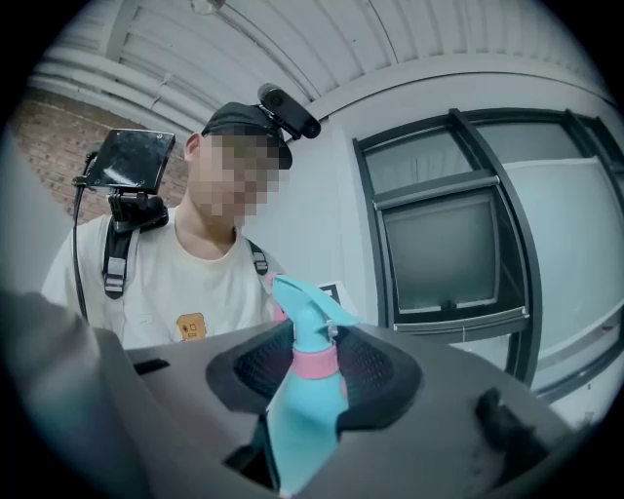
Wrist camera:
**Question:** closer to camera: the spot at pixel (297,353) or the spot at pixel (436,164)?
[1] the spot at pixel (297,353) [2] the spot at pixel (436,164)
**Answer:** [1]

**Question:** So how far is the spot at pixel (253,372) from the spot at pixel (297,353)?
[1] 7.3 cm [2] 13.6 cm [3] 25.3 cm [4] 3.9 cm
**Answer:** [4]

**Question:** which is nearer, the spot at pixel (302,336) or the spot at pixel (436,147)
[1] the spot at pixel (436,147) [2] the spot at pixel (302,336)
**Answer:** [2]

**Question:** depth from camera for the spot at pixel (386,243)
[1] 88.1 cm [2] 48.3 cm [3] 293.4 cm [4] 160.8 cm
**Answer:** [1]

